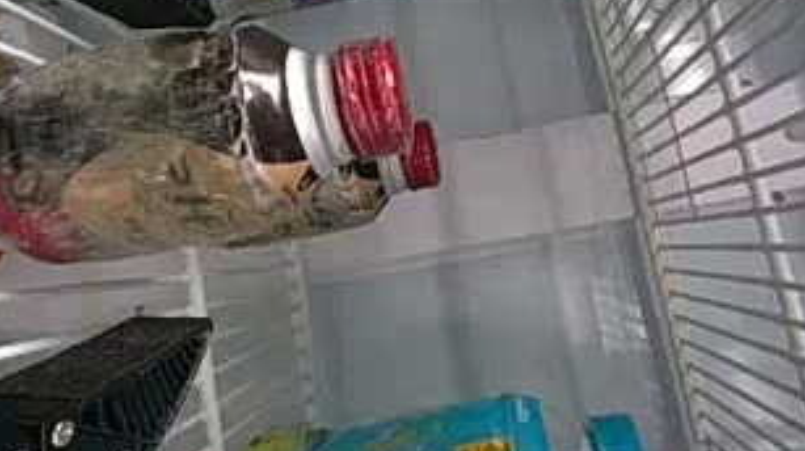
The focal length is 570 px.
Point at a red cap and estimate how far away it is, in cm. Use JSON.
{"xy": [371, 79], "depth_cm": 16.5}
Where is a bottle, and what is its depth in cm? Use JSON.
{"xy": [150, 142], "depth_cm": 15.8}
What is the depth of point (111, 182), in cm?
16.0
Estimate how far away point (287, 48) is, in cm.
17.1
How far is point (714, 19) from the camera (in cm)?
27.8
